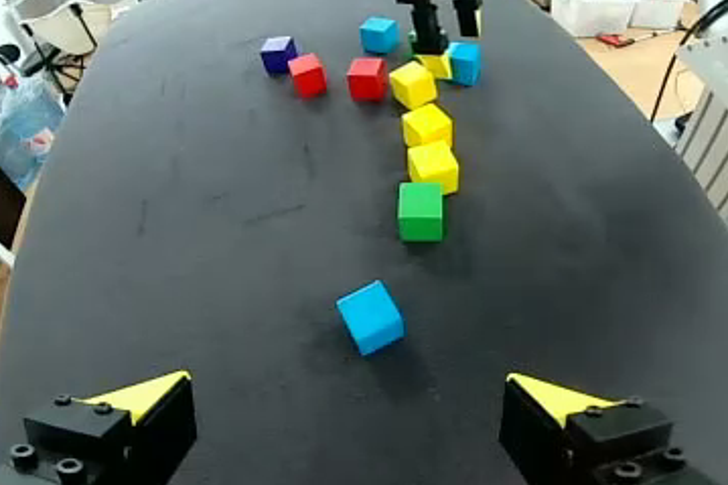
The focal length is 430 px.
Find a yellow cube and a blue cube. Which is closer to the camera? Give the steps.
Yellow cube: at (432, 163), depth ~ 30.7 cm
Blue cube: at (374, 321), depth ~ 24.6 cm
Depths: 24.6 < 30.7
Answer: blue cube
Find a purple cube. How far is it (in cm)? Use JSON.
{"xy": [278, 51], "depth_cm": 43.9}
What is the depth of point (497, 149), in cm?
34.5
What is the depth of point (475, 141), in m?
0.354
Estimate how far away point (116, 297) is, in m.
0.322
